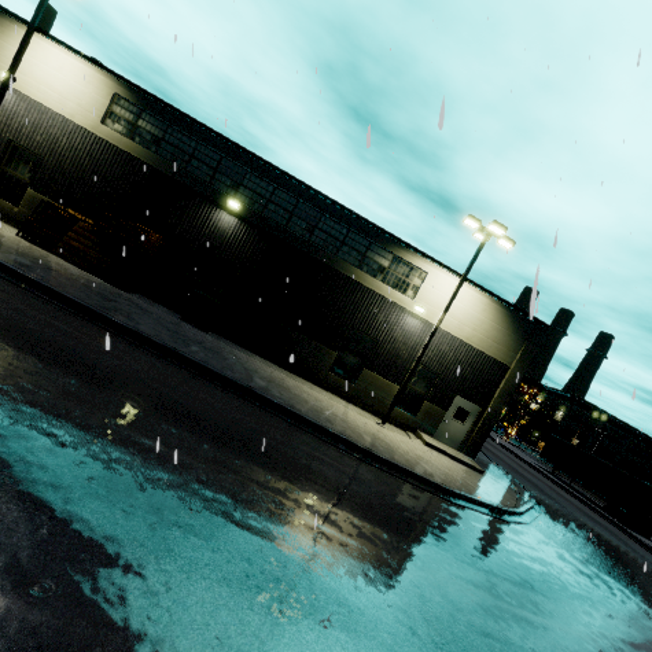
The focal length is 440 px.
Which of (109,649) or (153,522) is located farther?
(153,522)

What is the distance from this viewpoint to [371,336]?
2134cm

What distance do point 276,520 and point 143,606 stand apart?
9.56ft

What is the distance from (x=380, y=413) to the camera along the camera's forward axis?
70.0ft

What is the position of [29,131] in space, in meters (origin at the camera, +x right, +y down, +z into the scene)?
(-12.77, -8.29, 20.98)

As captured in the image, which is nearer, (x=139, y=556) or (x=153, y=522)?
(x=139, y=556)

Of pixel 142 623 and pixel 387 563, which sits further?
pixel 387 563

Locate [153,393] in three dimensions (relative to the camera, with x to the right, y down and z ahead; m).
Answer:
(-3.60, 1.48, 9.42)

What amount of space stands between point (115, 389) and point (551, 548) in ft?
46.9

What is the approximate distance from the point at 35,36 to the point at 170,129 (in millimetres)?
6464

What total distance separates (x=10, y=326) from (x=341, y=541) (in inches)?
304

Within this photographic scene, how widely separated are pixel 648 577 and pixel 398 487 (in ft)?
48.7

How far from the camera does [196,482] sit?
6.61 m

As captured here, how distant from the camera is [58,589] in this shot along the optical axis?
3700mm

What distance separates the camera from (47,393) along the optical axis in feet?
23.4

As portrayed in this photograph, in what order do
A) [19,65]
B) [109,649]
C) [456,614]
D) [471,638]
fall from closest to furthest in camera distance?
[109,649], [471,638], [456,614], [19,65]

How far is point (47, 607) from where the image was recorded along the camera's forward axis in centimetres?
349

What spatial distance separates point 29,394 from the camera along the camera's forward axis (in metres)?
6.82

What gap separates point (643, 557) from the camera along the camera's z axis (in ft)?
71.3

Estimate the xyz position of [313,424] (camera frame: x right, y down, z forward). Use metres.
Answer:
(-0.32, 2.99, 12.84)

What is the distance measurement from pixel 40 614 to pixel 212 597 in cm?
157

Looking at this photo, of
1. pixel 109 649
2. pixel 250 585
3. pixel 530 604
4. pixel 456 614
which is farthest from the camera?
pixel 530 604

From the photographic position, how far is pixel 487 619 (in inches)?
270
